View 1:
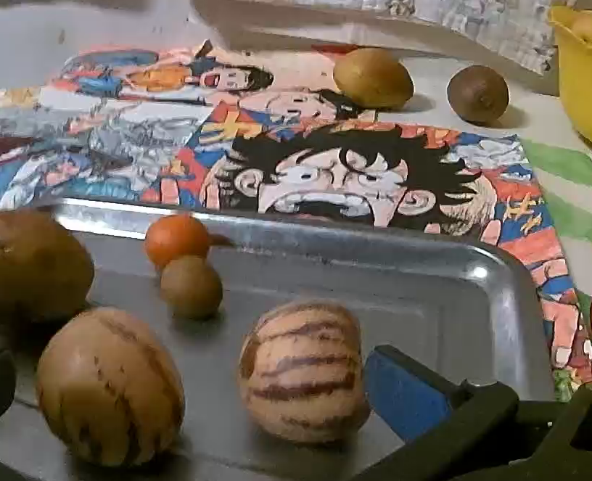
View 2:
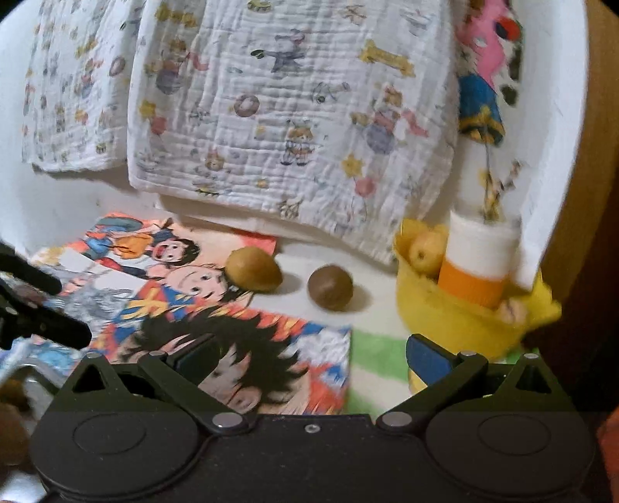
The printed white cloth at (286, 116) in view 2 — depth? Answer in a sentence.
The estimated depth of the printed white cloth at (286, 116) in view 2 from the camera is 33.7 centimetres.
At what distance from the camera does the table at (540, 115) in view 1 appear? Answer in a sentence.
The table at (540, 115) in view 1 sits 48.9 centimetres from the camera.
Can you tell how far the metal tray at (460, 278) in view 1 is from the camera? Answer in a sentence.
Relative to the camera, the metal tray at (460, 278) in view 1 sits at a depth of 27.4 centimetres.
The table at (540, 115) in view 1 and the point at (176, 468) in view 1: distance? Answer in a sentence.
The distance of the table at (540, 115) in view 1 from the point at (176, 468) in view 1 is about 46.5 centimetres.
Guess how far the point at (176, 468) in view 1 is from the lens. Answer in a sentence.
The z-distance from the camera to the point at (176, 468) in view 1 is 18.4 centimetres.
